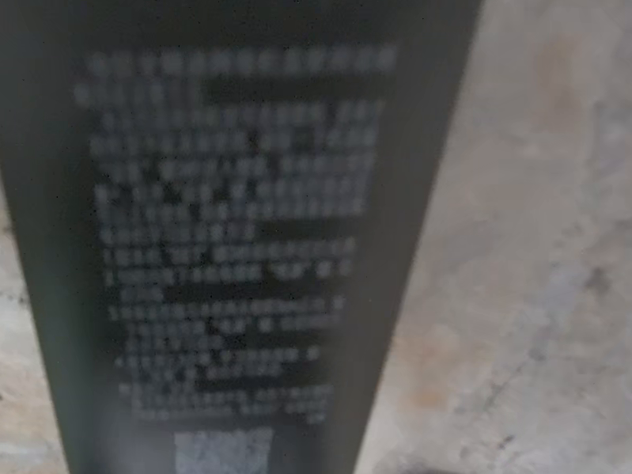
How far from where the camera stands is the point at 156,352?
5.8 cm

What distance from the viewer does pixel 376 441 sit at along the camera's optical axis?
0.095m

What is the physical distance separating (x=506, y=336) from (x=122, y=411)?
0.194 feet

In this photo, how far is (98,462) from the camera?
65 mm

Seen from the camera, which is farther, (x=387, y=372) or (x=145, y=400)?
(x=387, y=372)

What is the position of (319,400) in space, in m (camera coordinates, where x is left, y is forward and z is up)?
(0.000, 0.069, -0.020)

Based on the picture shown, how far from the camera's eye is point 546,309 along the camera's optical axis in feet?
0.287

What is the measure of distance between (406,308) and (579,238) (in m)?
0.024

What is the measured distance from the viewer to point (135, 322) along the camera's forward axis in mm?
55

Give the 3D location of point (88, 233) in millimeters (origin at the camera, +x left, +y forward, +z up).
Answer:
(22, 49, 0)

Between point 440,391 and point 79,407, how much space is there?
2.31 inches

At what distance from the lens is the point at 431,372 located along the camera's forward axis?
0.089 m

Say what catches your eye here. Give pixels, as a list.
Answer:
- black remote (225,134)

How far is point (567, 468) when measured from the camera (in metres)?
0.112

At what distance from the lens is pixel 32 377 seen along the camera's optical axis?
0.070 metres
